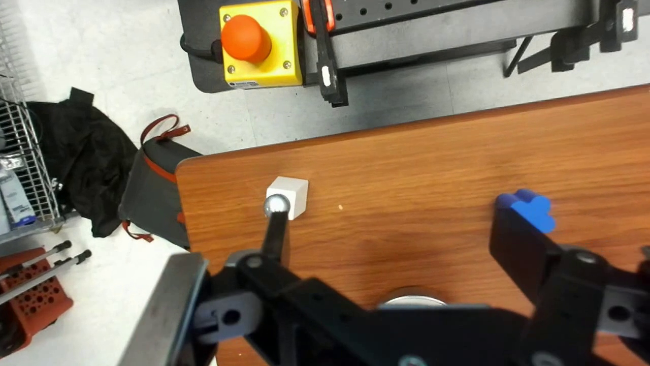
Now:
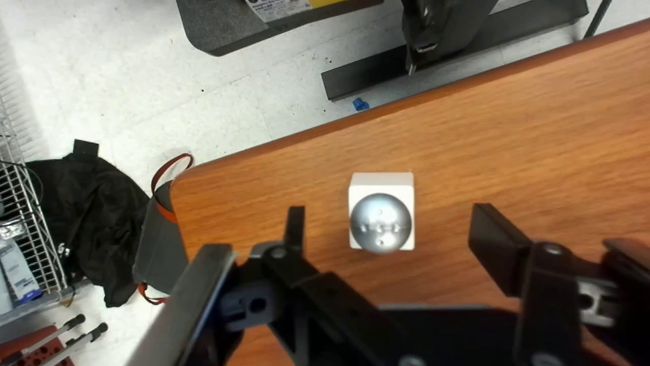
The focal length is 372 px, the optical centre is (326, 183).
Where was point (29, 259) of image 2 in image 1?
[27, 189]
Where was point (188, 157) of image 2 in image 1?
[174, 117]
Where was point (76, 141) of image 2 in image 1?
[73, 89]
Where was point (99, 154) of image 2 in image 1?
[94, 104]
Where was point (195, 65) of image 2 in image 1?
hidden
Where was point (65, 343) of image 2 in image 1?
[53, 264]
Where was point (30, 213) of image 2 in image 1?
[30, 150]
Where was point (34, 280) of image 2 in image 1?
[31, 207]
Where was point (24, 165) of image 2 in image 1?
[26, 106]
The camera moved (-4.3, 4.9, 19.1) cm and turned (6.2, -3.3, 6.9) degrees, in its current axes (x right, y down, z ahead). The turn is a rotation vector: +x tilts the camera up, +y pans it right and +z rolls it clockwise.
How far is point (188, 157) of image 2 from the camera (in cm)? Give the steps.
Same point in image 1: (174, 117)
Lens distortion: small
With the camera's turn undone = (174, 117) rotated by (-6.2, 3.3, -6.9) degrees = (196, 176)
Parallax in y = 176 - 157 = 19 px
Pixels from centre = 176 - 183 = -7 px
Depth = (focal length * move down - pixels from centre * move ahead) / parallax = (372 * 4.9 - (-7) * 19.1) / 19 = (1822.8 - (-133.7)) / 19 = 1956.5 / 19 = 103.0 cm
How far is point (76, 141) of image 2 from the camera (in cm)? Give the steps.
Same point in image 1: (73, 89)
Lens distortion: small
With the camera's turn undone = (73, 89) rotated by (-6.2, 3.3, -6.9) degrees = (100, 161)
Parallax in x = 100 - 76 = 24 px
Pixels from centre = 100 - 326 = -226 px
Depth = (focal length * move right - pixels from centre * move ahead) / parallax = (372 * (-4.3) - (-226) * 19.1) / 24 = (-1599.6 - (-4316.6)) / 24 = 2717 / 24 = 113.2 cm
